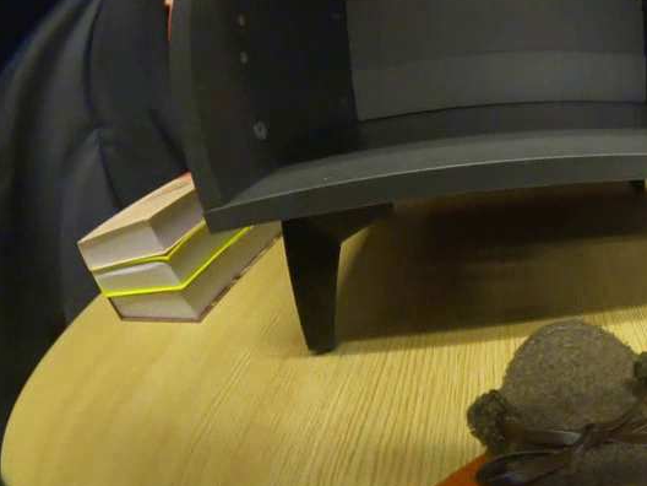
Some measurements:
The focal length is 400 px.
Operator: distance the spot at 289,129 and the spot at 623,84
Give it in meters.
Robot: 0.34 meters.
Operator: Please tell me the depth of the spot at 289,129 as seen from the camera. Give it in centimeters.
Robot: 28 centimeters.
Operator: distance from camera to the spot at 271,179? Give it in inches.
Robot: 9 inches.
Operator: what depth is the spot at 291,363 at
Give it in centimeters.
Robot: 26 centimeters.
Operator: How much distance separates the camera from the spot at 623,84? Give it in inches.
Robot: 12 inches.
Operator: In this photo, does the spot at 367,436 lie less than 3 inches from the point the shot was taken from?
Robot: No.
